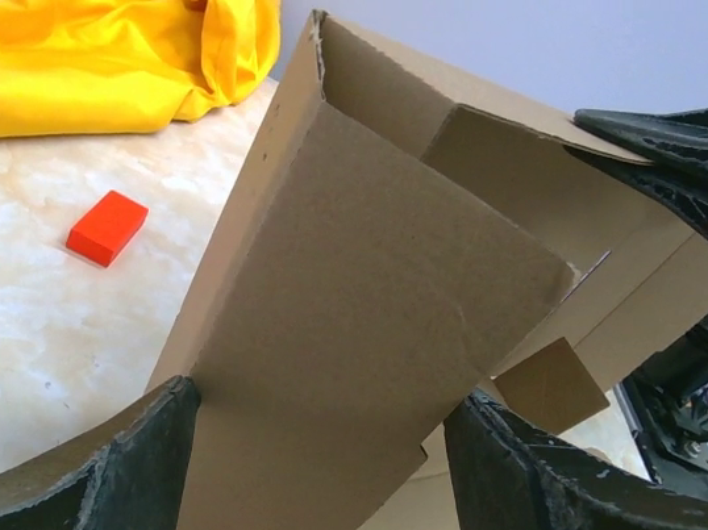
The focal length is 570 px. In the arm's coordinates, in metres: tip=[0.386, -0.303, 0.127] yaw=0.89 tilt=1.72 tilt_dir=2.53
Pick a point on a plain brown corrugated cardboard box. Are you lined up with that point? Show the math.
Plain brown corrugated cardboard box: at (412, 213)
Where the gripper would land if lowered vertically: (315, 389)
Error right in the picture ≈ -0.005 m, ignoring height (the point only appears right of the landing spot because of the viewpoint)
Error up in the picture ≈ -0.005 m, ignoring height (the point only appears above the landing spot because of the viewpoint)
Picture right, in the arm's axes = (cos(yaw), sin(yaw)) = (cos(0.89), sin(0.89)) = (0.629, 0.777)
Picture up, in the arm's axes = (-sin(yaw), cos(yaw)) = (-0.777, 0.629)
Move = error right × picture right + error up × picture up = -0.005 × (0.629, 0.777) + (-0.005) × (-0.777, 0.629) = (0.001, -0.007) m
New position = tip + move = (0.386, -0.303) + (0.001, -0.007) = (0.387, -0.310) m
Length of the move = √(0.001² + (-0.007)²) = 0.007 m
Lined up (within 0.02 m)? 0.007 < 0.02, so yes
